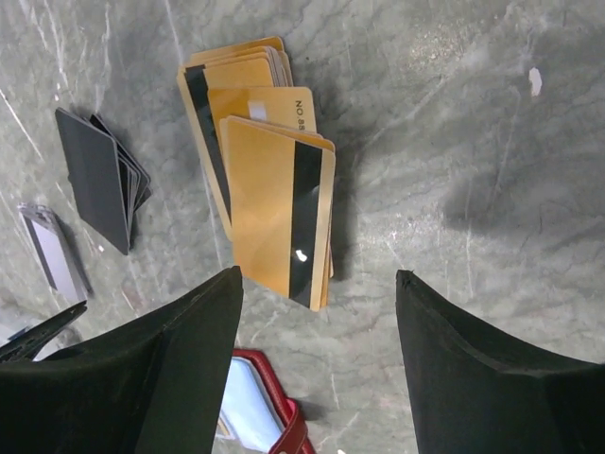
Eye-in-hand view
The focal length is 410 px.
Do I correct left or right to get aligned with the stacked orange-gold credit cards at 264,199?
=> left
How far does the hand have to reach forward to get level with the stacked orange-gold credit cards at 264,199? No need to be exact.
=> about 46 millimeters
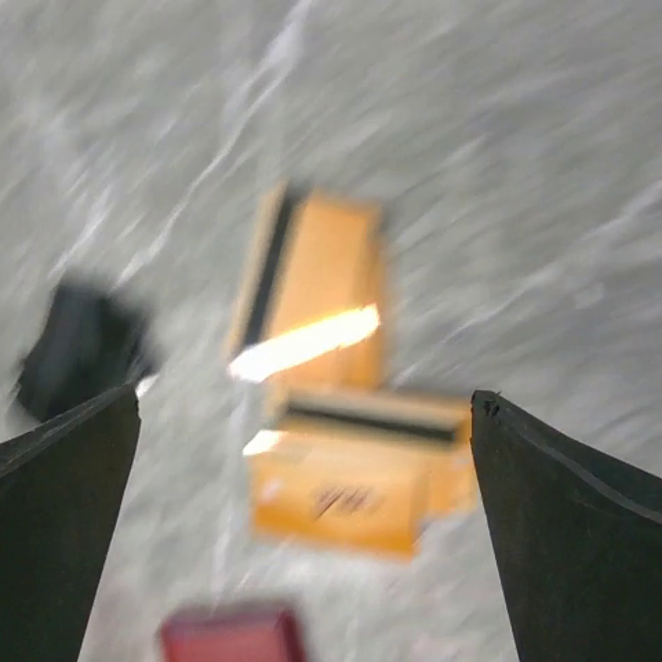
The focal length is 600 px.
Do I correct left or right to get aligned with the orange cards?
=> right
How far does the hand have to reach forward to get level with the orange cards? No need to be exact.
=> about 51 millimeters
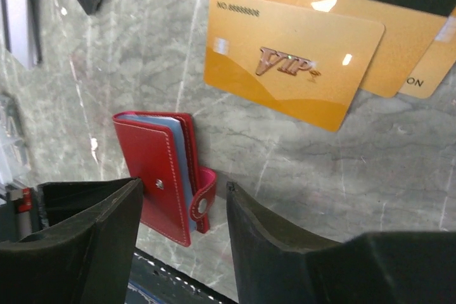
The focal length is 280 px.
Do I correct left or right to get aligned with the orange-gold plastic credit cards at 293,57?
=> right
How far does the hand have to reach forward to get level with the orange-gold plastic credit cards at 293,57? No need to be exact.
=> about 42 millimeters
